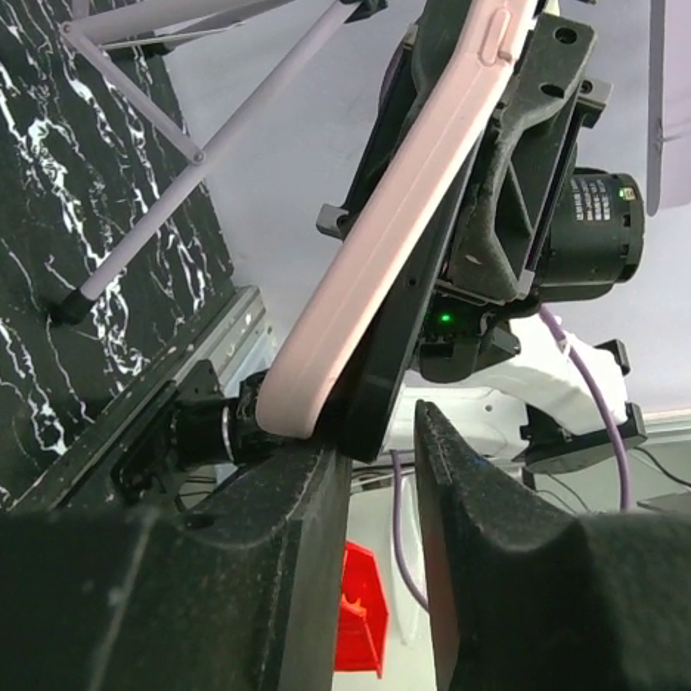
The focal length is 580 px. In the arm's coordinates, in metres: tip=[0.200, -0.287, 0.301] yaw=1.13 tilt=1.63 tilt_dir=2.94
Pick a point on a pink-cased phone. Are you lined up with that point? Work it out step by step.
Pink-cased phone: at (313, 358)
Spot straight below the gripper: left of the picture
Gap right in the picture ≈ -0.040 m (measured in the arm's xy plane; from this camera angle, the point appears right of the landing spot)
Gap up in the picture ≈ -0.028 m
Picture right, in the arm's axes = (cos(yaw), sin(yaw)) = (cos(1.13), sin(1.13)) = (0.427, 0.904)
Picture up, in the arm's axes = (-sin(yaw), cos(yaw)) = (-0.904, 0.427)
Move = gap right × picture right + gap up × picture up = -0.040 × (0.427, 0.904) + (-0.028) × (-0.904, 0.427) = (0.008, -0.048) m
Goal = tip + move = (0.200, -0.287) + (0.008, -0.048) = (0.208, -0.335) m
Distance to move = √(0.008² + (-0.048)²) = 0.049 m
Lined up (within 0.02 m)? 0.049 ≥ 0.02, so no
